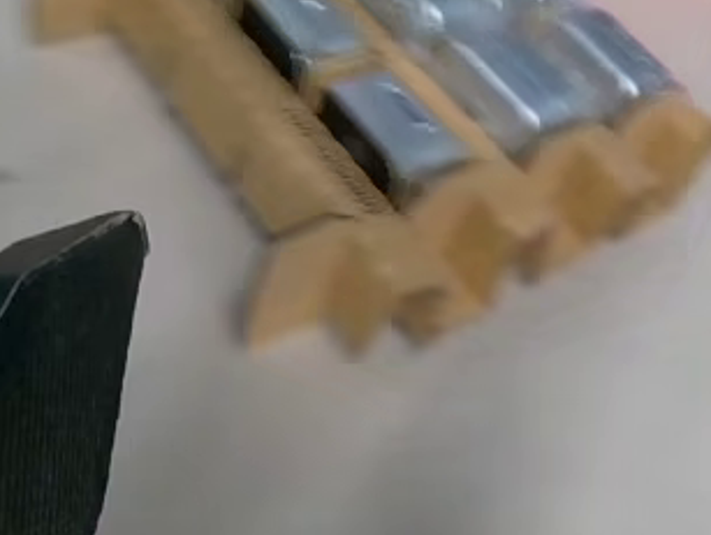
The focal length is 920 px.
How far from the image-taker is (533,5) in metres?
0.31

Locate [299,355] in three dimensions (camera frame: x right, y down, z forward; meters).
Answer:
(-0.015, 0.023, 0.249)

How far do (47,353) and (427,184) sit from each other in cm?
17.5

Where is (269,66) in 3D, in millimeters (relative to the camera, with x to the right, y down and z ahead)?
(-25, -61, 272)

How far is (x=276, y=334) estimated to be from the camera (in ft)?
0.82

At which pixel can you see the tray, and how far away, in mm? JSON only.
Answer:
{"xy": [325, 251], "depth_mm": 236}

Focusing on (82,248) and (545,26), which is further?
(545,26)

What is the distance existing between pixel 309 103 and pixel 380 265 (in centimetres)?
5.7

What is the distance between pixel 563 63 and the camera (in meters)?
0.29

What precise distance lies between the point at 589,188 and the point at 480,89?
4.6 cm

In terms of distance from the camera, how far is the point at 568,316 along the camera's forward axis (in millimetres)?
280

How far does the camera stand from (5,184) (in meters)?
0.26

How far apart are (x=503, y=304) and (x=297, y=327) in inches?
2.58

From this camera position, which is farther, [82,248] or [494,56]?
[494,56]

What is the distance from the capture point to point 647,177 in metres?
0.29

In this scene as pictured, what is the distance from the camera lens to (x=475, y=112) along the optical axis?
0.27 meters

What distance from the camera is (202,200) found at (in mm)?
277
